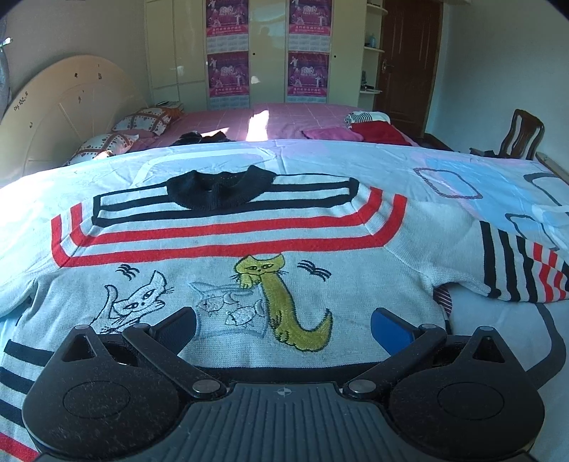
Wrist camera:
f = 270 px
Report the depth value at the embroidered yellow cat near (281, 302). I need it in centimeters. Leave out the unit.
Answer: 22.0
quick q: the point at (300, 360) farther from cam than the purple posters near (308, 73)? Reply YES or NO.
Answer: NO.
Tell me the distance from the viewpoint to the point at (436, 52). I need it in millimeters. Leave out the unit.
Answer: 2351
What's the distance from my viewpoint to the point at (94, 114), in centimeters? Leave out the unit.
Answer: 121.3
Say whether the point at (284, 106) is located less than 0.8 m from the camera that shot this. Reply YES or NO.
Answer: NO.
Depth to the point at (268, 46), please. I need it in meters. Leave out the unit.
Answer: 1.977
